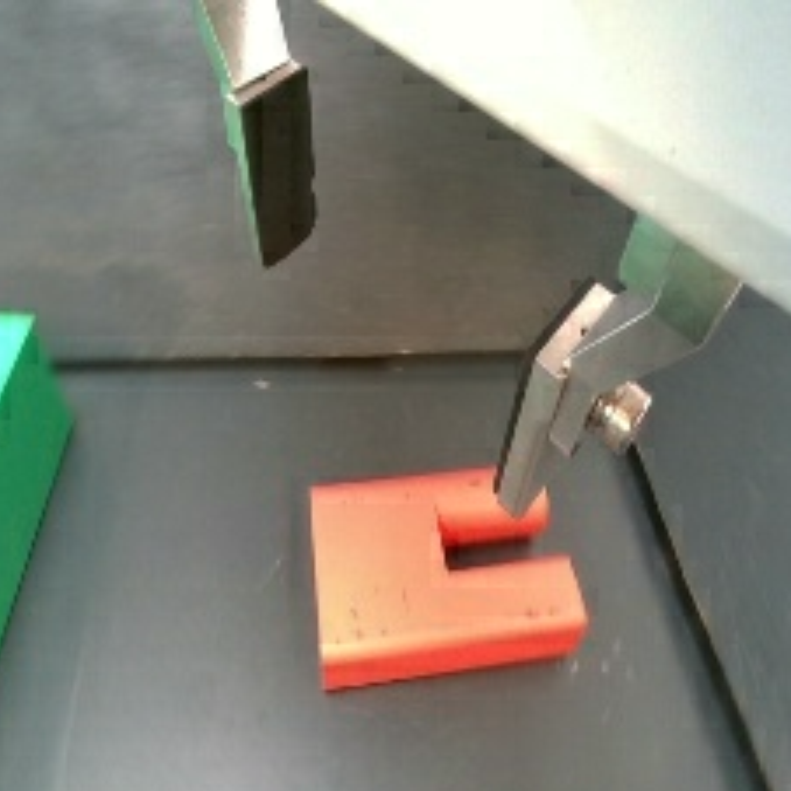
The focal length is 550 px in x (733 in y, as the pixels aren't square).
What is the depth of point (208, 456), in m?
0.262
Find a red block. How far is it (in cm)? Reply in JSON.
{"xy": [390, 607], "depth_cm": 20.2}
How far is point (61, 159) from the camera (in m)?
0.265
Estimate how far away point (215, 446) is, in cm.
26.5
